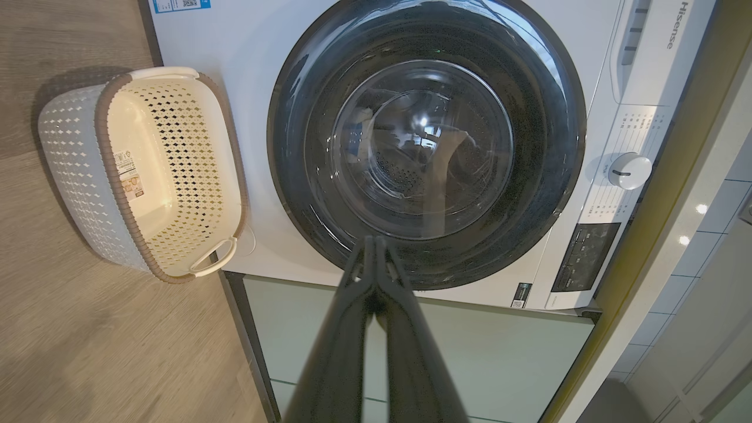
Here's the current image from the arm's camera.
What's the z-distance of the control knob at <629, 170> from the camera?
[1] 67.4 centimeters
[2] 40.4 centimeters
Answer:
2
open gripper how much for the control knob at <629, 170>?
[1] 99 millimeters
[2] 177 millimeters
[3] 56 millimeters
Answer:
3
